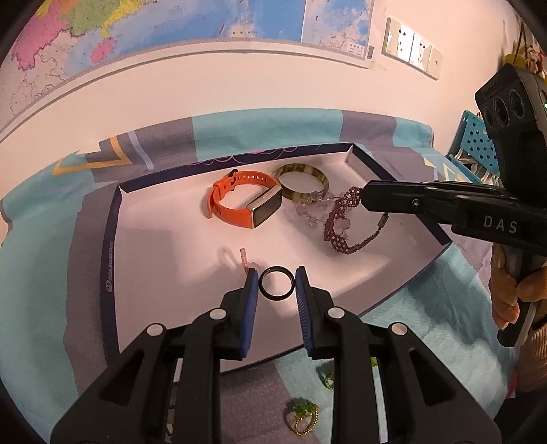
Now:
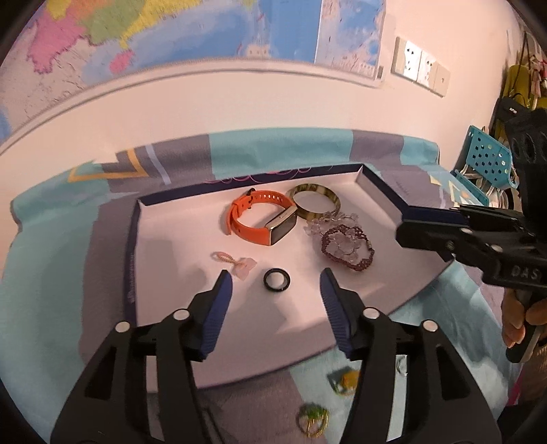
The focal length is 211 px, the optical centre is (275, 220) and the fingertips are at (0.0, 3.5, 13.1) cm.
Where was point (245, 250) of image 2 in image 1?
[227, 234]
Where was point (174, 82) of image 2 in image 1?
[156, 66]
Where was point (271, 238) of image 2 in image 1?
[254, 220]
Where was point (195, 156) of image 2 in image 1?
[178, 140]
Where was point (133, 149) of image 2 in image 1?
[116, 136]
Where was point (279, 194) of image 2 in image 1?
[263, 174]
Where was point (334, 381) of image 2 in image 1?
[323, 373]
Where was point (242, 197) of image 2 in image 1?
[224, 178]
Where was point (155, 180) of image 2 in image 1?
[139, 167]
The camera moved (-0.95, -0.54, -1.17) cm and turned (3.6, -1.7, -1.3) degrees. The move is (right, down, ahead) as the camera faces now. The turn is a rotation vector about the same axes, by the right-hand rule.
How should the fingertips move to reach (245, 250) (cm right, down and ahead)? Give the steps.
In image 1: (227, 234)
Lens distortion: too large to triangulate
Estimated depth ≈ 19.0 cm
Right of the camera = (x - centre x) × depth / focal length = (245 - 275) × 19.0 / 211 = -2.7 cm
Down from the camera = (y - centre y) × depth / focal length = (250 - 220) × 19.0 / 211 = 2.7 cm
From the fingertips = (right, down, depth) - fingertips = (-2.7, 2.7, 19.0) - (0.0, 3.5, 13.1) = (-2.7, -0.8, 5.9) cm
Between the fingers? no
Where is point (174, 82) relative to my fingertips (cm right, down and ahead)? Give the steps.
In image 1: (156, 66)
Lens distortion: too large to triangulate
Estimated depth ≈ 20.9 cm
Right of the camera ≈ -13.2 cm
Down from the camera ≈ -18.2 cm
From the fingertips = (right, down, depth) - fingertips = (-13.2, -18.2, 20.9) - (0.0, 3.5, 13.1) = (-13.2, -21.7, 7.8) cm
Between the fingers? no
